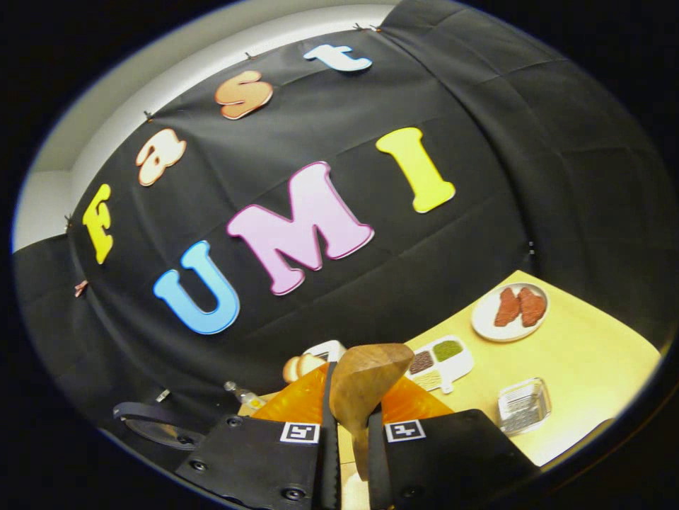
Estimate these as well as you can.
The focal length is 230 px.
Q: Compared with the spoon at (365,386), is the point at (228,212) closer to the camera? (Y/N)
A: N
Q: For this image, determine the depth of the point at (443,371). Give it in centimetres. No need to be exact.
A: 42 cm
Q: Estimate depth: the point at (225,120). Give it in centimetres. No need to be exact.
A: 58 cm
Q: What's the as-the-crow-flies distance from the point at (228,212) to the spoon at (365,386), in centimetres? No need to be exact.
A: 71 cm
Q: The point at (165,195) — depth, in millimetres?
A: 615 mm
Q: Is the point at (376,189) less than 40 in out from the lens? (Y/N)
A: Y
